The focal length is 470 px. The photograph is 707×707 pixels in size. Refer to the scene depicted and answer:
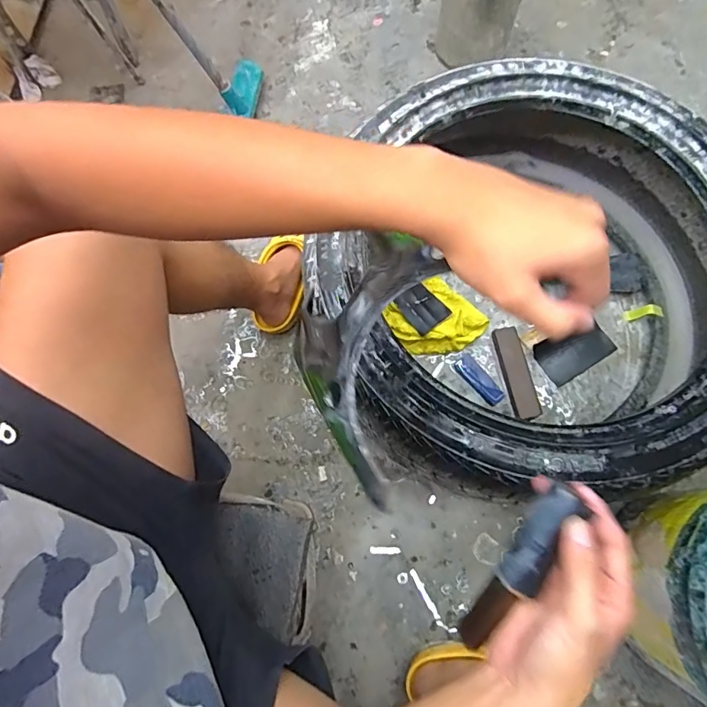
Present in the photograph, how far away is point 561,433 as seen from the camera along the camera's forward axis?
553mm

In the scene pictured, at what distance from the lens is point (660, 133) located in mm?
686

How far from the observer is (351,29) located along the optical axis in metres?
1.109

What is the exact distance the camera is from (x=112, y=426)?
43.0 cm

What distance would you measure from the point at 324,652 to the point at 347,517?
19.4 centimetres

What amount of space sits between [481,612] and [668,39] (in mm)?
1349

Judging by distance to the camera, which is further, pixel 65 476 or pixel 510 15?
pixel 510 15

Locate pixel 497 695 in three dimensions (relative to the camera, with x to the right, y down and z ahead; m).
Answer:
(0.091, 0.215, 0.288)

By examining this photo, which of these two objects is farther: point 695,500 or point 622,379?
point 622,379

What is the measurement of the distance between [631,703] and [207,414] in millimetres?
783

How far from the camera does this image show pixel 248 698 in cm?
39.9

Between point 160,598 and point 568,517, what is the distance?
0.301 meters

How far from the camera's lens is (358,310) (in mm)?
346

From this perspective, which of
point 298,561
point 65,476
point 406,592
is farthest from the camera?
point 406,592

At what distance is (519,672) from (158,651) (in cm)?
24.7

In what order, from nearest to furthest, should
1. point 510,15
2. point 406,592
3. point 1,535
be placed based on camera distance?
point 1,535, point 406,592, point 510,15

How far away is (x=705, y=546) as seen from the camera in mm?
459

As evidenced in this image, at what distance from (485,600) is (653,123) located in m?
0.731

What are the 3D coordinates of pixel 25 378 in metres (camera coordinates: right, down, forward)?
(-0.271, 0.021, 0.402)

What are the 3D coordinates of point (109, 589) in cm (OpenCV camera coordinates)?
(-15.5, 15.1, 30.6)

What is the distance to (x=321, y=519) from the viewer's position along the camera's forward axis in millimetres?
759

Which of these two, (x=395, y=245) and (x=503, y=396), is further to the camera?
(x=503, y=396)

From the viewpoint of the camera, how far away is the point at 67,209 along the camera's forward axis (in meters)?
0.250
